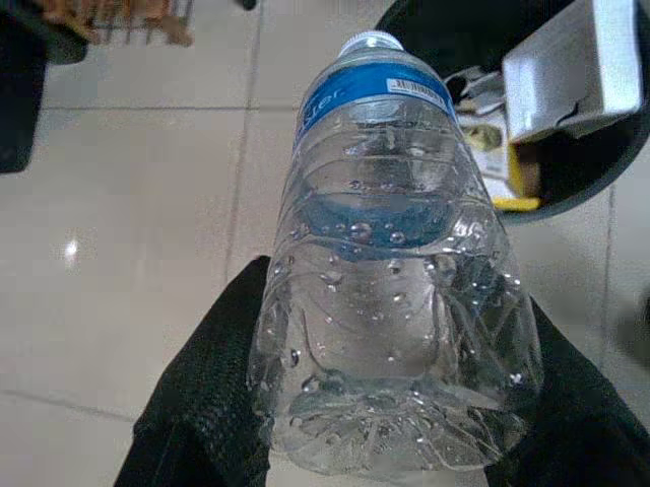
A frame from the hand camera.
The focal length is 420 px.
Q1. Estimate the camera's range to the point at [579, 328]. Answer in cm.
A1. 57.5 cm

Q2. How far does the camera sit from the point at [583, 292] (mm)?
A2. 577 mm

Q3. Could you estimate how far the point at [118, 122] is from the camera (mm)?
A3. 774 mm

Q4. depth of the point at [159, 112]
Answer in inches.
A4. 29.5 in

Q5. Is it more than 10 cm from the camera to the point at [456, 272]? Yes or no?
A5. no

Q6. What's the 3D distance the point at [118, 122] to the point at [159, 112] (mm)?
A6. 93 mm

